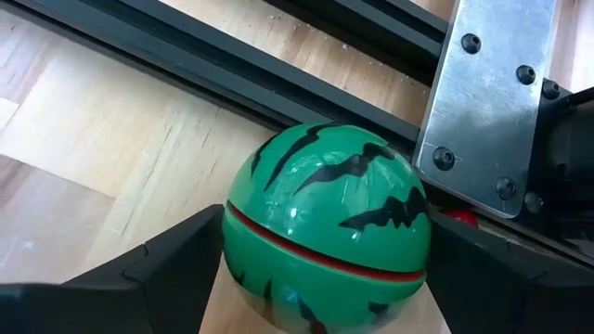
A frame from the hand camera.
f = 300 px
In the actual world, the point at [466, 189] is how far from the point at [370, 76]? 66 mm.
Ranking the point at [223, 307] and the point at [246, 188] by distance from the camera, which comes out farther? The point at [223, 307].
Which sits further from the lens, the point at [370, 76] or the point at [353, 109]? The point at [370, 76].
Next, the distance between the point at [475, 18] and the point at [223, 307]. 161 mm.
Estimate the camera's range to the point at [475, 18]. 133 mm.
